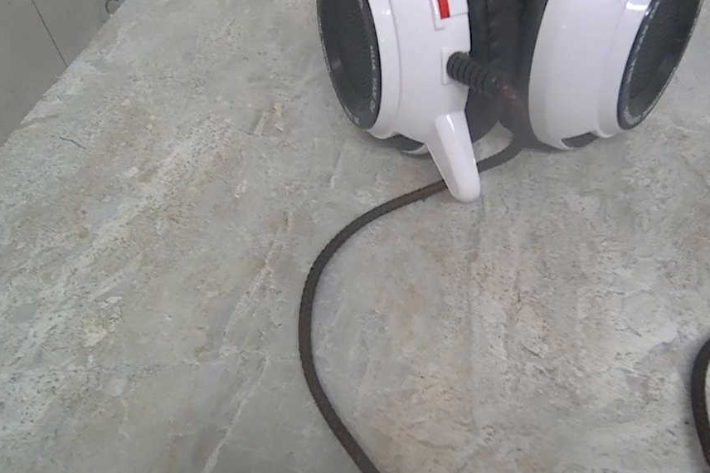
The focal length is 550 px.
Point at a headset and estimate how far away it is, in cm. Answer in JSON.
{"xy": [442, 20], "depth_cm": 19.7}
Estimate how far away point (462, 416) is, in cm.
18.5
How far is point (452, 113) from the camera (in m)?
0.218
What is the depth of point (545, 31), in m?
0.196
